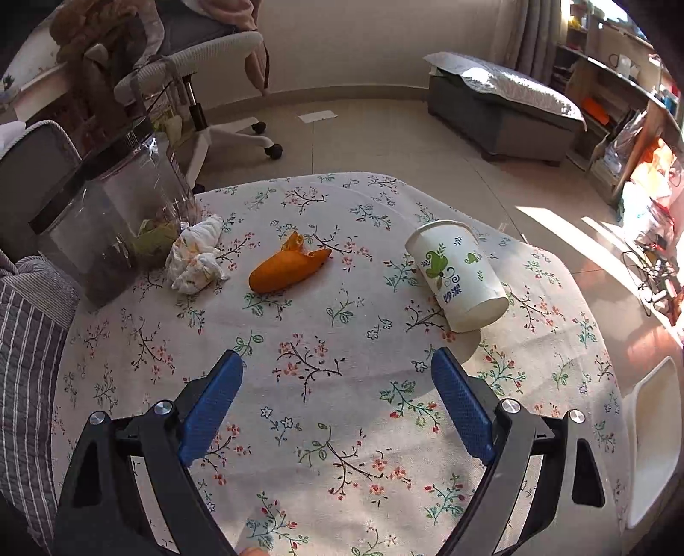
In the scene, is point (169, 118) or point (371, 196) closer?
point (371, 196)

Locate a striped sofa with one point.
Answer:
(26, 342)

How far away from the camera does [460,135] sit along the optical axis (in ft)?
3.192

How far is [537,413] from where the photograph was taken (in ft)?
0.482

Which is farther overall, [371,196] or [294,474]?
[371,196]

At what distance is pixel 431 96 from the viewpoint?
102.4 centimetres

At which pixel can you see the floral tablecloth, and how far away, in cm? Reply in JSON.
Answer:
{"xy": [325, 411], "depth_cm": 17.6}

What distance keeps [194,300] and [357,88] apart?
1537 mm

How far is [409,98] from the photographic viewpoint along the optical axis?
1.259 meters

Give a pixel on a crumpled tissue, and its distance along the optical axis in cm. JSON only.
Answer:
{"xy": [195, 257], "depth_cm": 24.7}

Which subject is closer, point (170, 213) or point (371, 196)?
point (170, 213)

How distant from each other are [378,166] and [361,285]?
71.1 centimetres

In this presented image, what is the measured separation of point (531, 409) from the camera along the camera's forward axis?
150 mm

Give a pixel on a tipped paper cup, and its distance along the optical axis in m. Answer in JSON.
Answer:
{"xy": [460, 276], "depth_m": 0.176}

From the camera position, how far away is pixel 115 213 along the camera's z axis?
203mm

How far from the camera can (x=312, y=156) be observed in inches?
34.18

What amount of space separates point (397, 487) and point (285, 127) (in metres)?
1.298

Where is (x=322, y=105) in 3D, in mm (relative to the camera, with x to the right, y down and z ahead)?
(-79, -976, 1212)

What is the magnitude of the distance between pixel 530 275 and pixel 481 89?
2.599 feet

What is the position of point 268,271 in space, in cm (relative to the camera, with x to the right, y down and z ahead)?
(-6.0, -1.1, 22.7)

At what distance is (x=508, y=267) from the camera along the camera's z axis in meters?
0.240

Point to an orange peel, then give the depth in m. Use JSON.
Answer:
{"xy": [287, 272], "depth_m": 0.229}

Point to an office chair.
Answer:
(199,60)
